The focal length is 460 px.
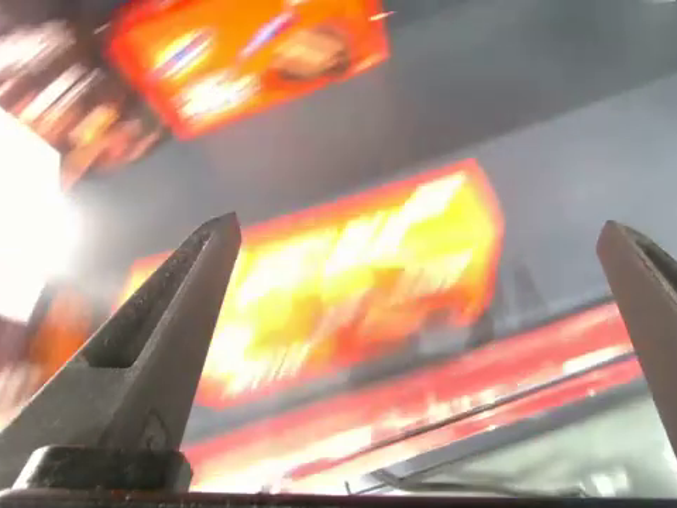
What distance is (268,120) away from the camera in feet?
1.29

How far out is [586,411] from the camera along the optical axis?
0.25m

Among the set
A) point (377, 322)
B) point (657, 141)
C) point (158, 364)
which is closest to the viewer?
point (158, 364)

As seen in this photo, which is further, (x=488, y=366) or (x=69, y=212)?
(x=69, y=212)

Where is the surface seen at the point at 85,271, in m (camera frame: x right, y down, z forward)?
(-0.193, 0.014, 0.370)

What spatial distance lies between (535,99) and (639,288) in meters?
0.29

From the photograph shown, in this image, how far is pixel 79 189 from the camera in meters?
0.41

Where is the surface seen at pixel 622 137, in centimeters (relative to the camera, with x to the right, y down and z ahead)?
(20.5, -8.4, 31.2)

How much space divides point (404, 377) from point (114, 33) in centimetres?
30.7

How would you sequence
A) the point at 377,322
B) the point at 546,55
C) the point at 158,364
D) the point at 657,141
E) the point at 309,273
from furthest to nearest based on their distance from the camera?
the point at 546,55 → the point at 657,141 → the point at 377,322 → the point at 309,273 → the point at 158,364

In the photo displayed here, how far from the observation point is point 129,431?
0.240 feet

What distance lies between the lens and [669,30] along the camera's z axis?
1.116 ft

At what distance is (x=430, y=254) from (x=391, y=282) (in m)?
0.02

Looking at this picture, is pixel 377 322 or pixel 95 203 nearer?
pixel 377 322

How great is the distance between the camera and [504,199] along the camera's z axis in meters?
0.31

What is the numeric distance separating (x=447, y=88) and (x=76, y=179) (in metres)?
0.32

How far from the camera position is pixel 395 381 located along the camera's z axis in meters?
0.28

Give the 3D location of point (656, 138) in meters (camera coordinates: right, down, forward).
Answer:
(0.226, -0.082, 0.306)

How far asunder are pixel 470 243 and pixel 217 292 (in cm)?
11.8

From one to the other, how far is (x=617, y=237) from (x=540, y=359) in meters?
0.18

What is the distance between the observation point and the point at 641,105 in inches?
12.57

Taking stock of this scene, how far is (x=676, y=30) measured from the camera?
339mm
